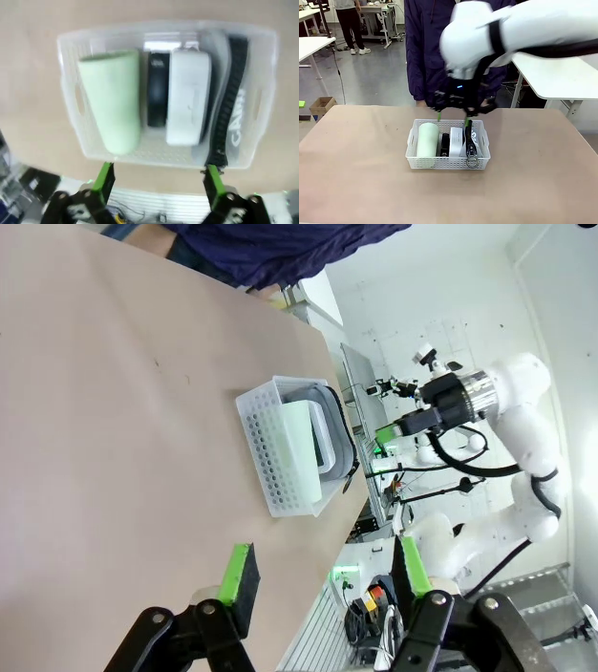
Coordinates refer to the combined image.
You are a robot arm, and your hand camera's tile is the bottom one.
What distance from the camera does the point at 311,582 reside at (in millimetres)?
598

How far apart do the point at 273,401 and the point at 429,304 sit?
2.924 m

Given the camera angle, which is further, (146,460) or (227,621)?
(146,460)

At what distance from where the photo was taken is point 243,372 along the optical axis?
55.7 cm

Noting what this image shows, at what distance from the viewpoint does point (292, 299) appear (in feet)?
4.835

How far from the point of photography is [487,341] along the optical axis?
268.6 cm

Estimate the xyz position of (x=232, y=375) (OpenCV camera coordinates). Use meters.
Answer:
(-0.103, -0.112, 0.521)

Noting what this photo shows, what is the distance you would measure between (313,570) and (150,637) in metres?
0.571

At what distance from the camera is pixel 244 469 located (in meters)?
0.494

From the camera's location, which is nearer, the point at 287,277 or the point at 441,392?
the point at 441,392

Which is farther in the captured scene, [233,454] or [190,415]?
[233,454]

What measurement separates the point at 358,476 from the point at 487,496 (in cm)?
236.6

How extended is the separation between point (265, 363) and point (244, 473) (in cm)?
24.7

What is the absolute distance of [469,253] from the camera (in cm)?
258.3

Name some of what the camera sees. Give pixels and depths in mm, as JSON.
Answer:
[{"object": "basket", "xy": [272, 457], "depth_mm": 504}]

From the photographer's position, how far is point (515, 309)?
252.4 cm

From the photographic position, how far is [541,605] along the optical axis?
268.8 cm

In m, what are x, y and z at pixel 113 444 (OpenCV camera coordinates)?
(-0.171, -0.003, 0.288)
